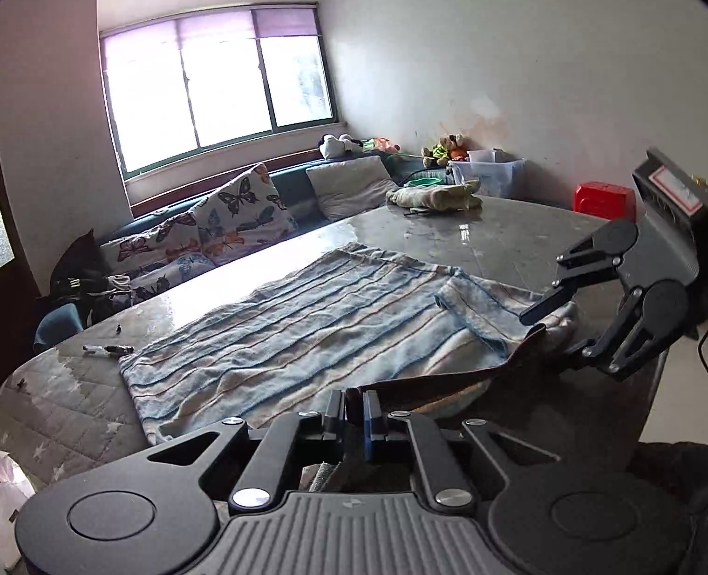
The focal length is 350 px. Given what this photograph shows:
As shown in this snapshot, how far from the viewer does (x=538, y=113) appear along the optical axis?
166.6 cm

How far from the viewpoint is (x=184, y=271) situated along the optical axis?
1664 millimetres

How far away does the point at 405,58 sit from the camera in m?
2.252

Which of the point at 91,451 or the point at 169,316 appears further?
the point at 169,316

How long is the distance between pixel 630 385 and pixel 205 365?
1.407 ft

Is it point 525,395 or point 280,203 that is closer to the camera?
point 525,395

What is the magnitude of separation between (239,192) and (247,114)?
127.7 cm

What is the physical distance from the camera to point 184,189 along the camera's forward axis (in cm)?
217.2

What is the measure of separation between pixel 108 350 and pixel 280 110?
3038mm

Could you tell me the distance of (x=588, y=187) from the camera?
1336 mm

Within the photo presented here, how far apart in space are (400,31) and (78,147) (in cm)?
240.2

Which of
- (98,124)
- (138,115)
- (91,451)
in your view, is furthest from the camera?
(138,115)

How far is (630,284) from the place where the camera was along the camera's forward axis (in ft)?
0.686

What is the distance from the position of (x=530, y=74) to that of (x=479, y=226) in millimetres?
1709

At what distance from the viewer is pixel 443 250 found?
1.785ft

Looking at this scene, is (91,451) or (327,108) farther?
(327,108)

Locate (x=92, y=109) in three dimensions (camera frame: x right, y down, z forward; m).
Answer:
(-1.580, -1.130, 1.444)

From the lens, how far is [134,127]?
2208mm

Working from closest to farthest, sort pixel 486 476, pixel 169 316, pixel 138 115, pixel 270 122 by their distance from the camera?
pixel 486 476
pixel 169 316
pixel 138 115
pixel 270 122

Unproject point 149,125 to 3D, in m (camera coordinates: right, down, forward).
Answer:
(-1.679, -1.383, 2.280)

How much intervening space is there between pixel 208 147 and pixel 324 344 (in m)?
2.867

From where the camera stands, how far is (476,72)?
1.863 metres

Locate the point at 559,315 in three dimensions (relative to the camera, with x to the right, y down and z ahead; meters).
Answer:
(0.191, 0.023, 0.280)
